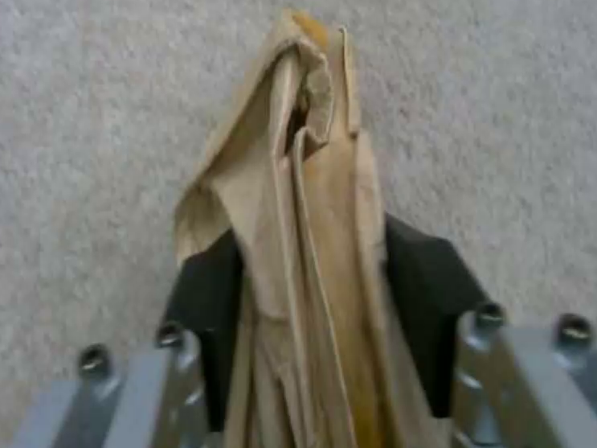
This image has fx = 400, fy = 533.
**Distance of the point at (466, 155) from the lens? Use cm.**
16.4 cm from the camera.

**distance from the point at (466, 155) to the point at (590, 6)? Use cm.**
Roughly 11.2 cm.

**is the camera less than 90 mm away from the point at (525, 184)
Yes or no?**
No

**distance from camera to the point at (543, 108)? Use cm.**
Approximately 17.8 cm.

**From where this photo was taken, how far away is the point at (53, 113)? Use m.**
Approximately 0.144 m.

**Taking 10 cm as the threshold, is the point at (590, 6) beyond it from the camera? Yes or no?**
Yes

